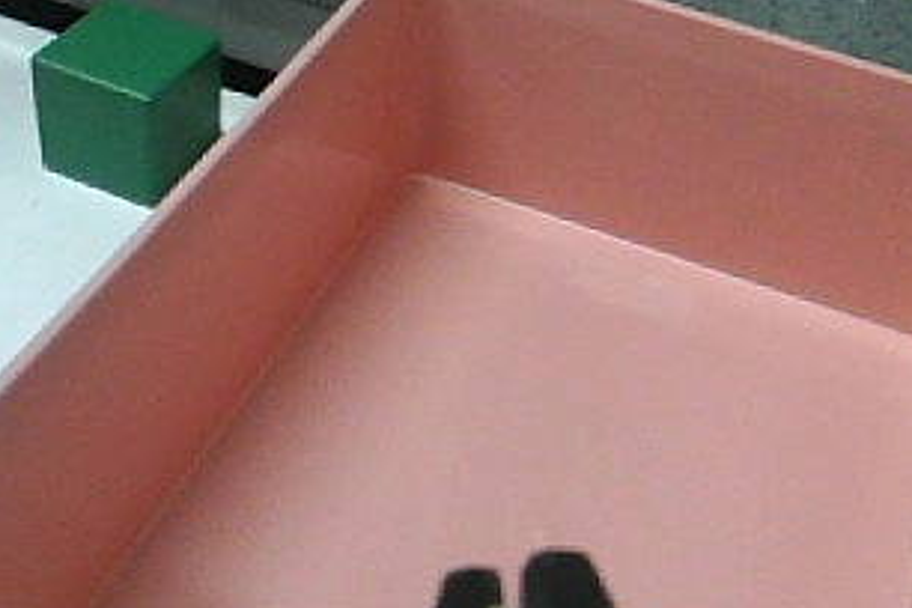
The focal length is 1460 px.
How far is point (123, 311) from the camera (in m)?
0.373
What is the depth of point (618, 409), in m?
0.486
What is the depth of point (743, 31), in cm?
48.8
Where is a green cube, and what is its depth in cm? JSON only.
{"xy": [132, 81], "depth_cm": 51.2}
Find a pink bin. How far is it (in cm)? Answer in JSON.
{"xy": [675, 293], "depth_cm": 53.3}
